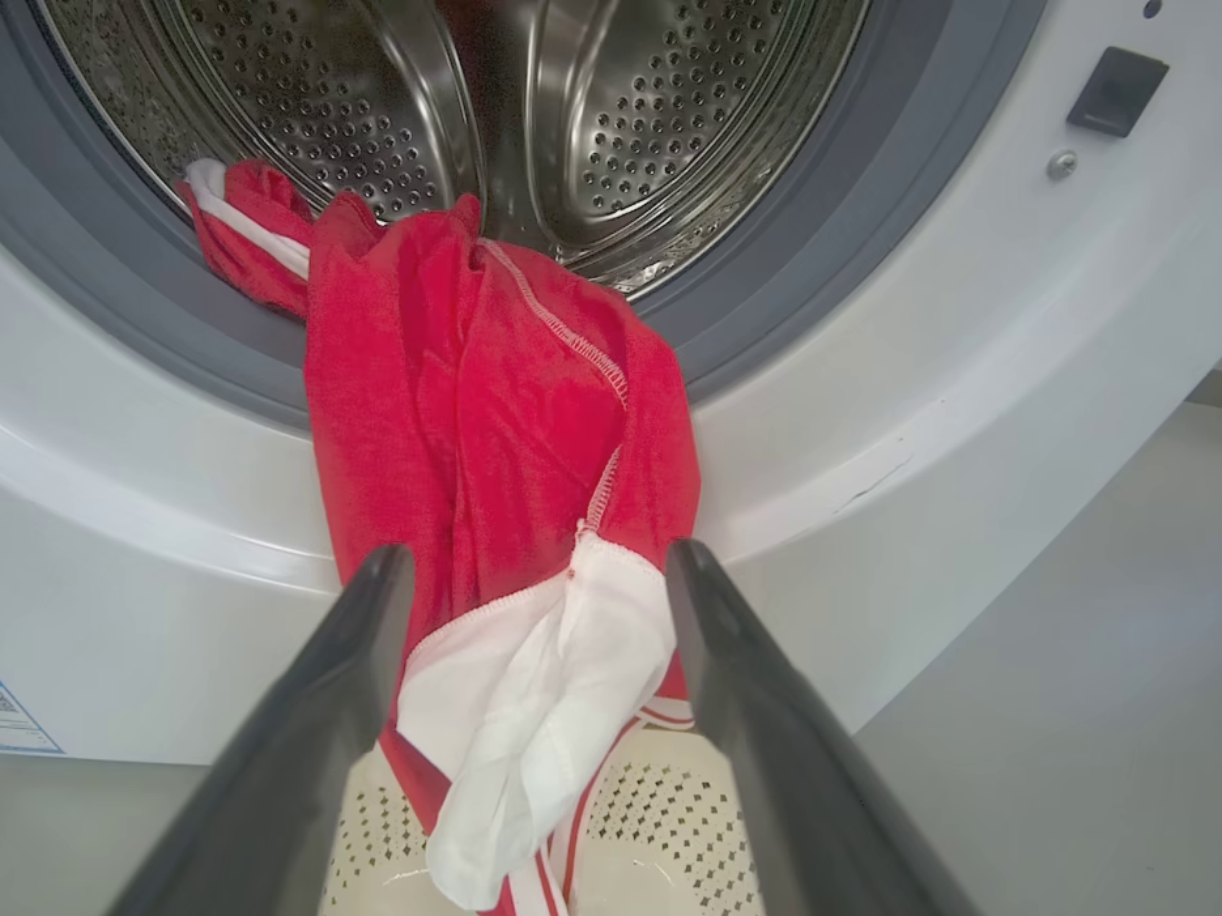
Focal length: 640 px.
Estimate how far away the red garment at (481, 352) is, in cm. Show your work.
Real size: about 12.4 cm
Opposite edges: (312, 424), (618, 295)
Apparent size = sqrt((618 - 312)^2 + (424 - 295)^2) = 332 px
Distance = focal length * real size / apparent size = 640 * 12.4 / 332 = 23.9 cm
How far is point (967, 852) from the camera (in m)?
0.495
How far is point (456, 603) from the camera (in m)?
0.250
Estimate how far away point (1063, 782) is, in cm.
55.4
